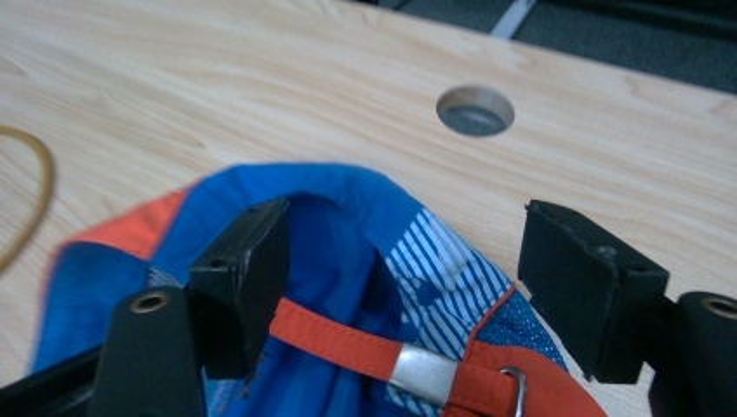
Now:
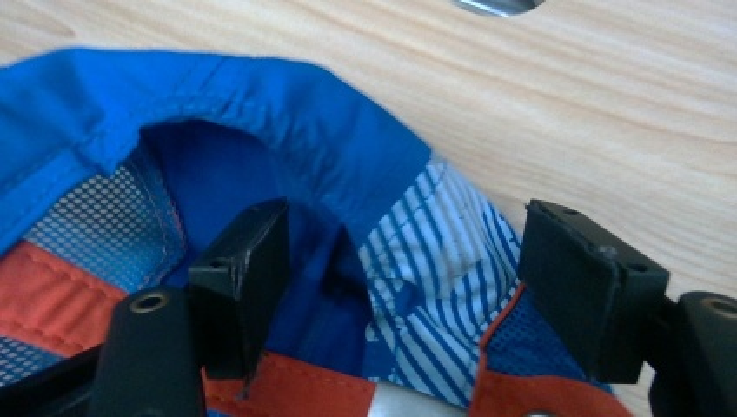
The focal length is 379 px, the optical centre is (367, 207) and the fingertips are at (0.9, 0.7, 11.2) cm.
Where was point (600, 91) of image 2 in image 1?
[544, 186]
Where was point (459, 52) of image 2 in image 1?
[453, 160]
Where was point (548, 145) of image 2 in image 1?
[510, 219]
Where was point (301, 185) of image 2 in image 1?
[352, 228]
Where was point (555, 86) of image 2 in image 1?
[515, 182]
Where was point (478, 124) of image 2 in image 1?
[465, 206]
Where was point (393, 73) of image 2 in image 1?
[410, 173]
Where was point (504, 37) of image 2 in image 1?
[482, 151]
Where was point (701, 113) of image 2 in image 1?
[609, 201]
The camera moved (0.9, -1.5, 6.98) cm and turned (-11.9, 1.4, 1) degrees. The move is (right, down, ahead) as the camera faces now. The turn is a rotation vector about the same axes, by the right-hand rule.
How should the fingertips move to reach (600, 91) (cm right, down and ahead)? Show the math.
Match in image 1: (544, 186)
Lens distortion: small
Corrected for the turn = (544, 186) rotated by (11.9, -1.4, -1) degrees = (538, 103)
Shift in x = 538 − 600 = -62 px
Pixels from centre = 538 − 367 = 171 px
Depth = (focal length × move right − pixels from centre × move ahead) ÷ shift = (379 × 0.9 − 171 × 6.98) ÷ (-62) = (341.1 − 1193.58) ÷ (-62) = -852.48 ÷ (-62) = 13.7 cm
Right of the camera = (x − centre x) × depth ÷ focal length = (600 − 367) × 13.7 ÷ 379 = 8.4 cm
Down from the camera = (y − centre y) × depth ÷ focal length = (91 − 207) × 13.7 ÷ 379 = -4.2 cm
From the fingertips = (right, down, depth) − fingertips = (8.4, -4.2, 13.7) − (0.9, 0.7, 11.2) = (7.5, -4.9, 2.5) cm
Would closing now pinch that exact spot? no
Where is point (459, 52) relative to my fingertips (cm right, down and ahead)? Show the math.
Match in image 1: (453, 160)
Lens distortion: small
Corrected for the turn = (453, 160) rotated by (11.9, -1.4, -1) degrees = (446, 76)
Shift in y = 76 − 52 = 24 px
Pixels from centre = 76 − 207 = -131 px
Depth = (focal length × move down − pixels from centre × move ahead) ÷ shift = (379 × (-1.5) − (-131) × 6.98) ÷ 24 = (-568.5 − (-914.38)) ÷ 24 = 345.88 ÷ 24 = 14.4 cm
Right of the camera = (x − centre x) × depth ÷ focal length = (459 − 367) × 14.4 ÷ 379 = 3.5 cm
Down from the camera = (y − centre y) × depth ÷ focal length = (52 − 207) × 14.4 ÷ 379 = -5.9 cm
From the fingertips = (right, down, depth) − fingertips = (3.5, -5.9, 14.4) − (0.9, 0.7, 11.2) = (2.6, -6.6, 3.2) cm
Would closing now pinch that exact spot? no
